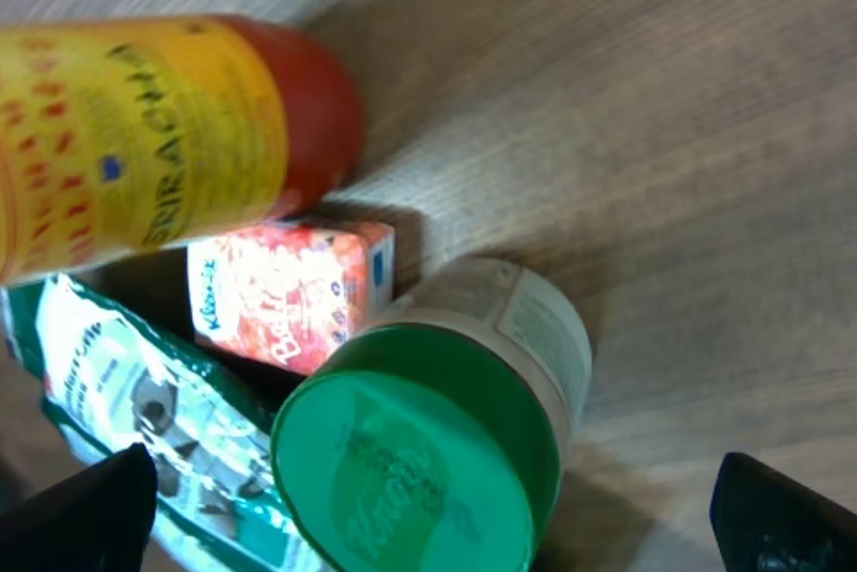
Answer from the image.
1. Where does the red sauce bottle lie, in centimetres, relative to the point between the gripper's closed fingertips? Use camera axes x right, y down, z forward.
(-6.5, -5.8, 1.1)
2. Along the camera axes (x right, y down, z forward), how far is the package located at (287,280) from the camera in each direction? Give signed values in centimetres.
(-5.0, 0.5, 19.6)
